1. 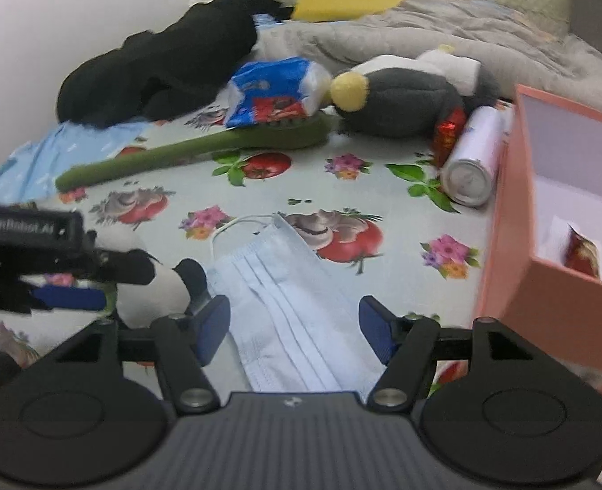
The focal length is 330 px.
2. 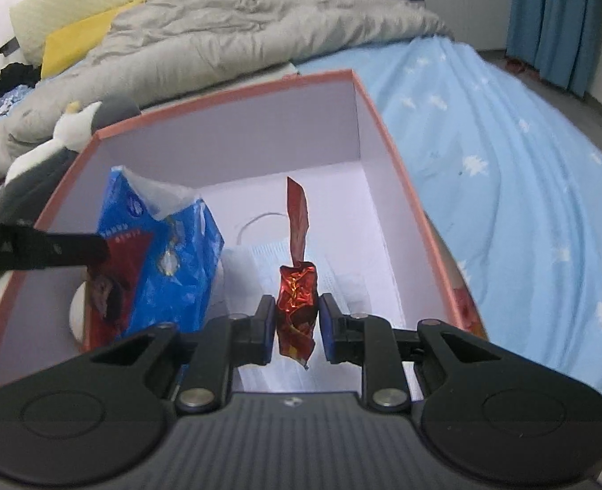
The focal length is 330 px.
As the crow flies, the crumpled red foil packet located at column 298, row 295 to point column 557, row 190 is 33.1 cm.
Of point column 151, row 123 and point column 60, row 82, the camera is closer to point column 151, row 123.
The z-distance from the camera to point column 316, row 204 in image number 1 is 35.5 cm.
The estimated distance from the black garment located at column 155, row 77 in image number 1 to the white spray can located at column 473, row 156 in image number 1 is 58.3 cm.
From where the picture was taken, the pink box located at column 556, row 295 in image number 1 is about 11.5 cm away.
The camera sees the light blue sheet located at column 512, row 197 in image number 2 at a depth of 30.2 cm.
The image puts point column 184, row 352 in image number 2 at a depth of 8.5 cm.
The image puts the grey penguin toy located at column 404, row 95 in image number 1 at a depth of 35.1 cm.
